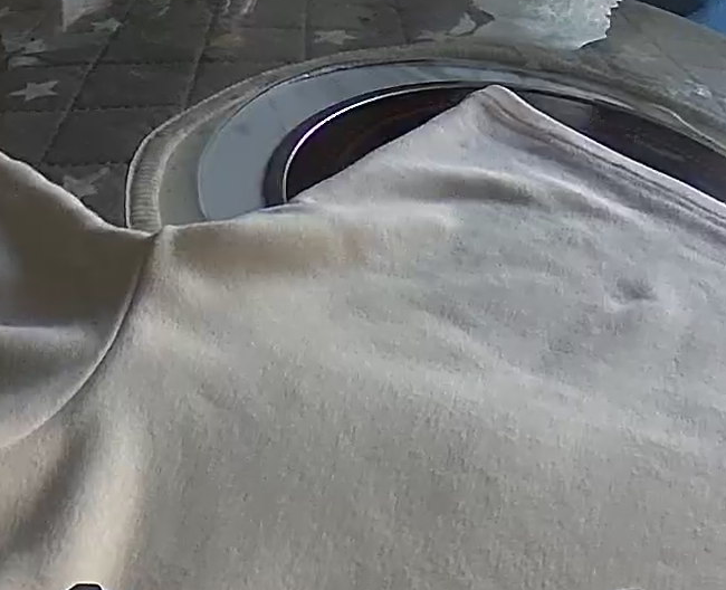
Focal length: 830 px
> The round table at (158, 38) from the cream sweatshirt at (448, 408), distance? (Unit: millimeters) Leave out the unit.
309
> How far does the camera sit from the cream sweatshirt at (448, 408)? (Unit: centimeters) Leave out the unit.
21.5
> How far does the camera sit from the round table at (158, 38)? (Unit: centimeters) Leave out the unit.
43.4
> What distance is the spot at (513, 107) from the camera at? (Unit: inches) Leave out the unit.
14.6
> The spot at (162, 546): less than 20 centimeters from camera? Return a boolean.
true
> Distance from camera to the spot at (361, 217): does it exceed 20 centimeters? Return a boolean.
true
